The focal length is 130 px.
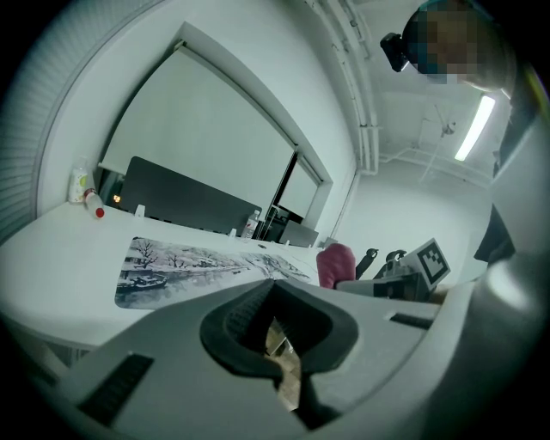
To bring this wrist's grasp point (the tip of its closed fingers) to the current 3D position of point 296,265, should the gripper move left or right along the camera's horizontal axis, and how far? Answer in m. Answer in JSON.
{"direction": "right", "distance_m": 0.136}

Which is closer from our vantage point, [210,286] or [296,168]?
[210,286]

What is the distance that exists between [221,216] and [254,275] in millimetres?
407

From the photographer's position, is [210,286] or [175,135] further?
[175,135]

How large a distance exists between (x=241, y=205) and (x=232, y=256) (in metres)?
0.345

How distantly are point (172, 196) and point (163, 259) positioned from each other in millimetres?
334

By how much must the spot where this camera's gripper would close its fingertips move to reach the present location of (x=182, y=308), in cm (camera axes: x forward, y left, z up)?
(-5.5, 5.9, 0.3)

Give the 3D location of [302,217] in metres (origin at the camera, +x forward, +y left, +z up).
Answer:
(1.909, -0.418, 0.012)

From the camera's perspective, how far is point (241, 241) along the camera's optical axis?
0.819 metres

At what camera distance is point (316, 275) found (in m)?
0.781

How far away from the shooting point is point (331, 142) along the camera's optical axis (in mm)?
1460

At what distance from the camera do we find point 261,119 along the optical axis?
883 millimetres

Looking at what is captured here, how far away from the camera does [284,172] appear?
1.252 metres

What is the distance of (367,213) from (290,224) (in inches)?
88.47

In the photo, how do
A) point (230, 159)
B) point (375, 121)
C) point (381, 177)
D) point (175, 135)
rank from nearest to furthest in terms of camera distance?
point (175, 135)
point (230, 159)
point (375, 121)
point (381, 177)

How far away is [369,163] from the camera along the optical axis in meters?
2.360

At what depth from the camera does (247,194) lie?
1.045 meters

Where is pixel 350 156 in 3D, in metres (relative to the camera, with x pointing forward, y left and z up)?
(2.128, -1.427, 1.175)

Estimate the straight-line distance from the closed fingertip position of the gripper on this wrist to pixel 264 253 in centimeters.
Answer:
70.3

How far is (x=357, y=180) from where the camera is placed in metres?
2.657

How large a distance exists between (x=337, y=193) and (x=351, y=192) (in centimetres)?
86.9

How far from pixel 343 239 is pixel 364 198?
3.466 feet

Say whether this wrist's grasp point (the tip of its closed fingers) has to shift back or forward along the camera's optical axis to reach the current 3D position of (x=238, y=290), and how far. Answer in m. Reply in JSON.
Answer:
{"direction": "back", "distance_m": 0.026}

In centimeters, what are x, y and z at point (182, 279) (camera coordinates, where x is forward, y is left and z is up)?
(28.6, 24.7, -16.4)

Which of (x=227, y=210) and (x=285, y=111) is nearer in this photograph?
(x=227, y=210)

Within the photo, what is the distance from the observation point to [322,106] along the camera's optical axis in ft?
3.717

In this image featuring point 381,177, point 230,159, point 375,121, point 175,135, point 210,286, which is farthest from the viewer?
point 381,177
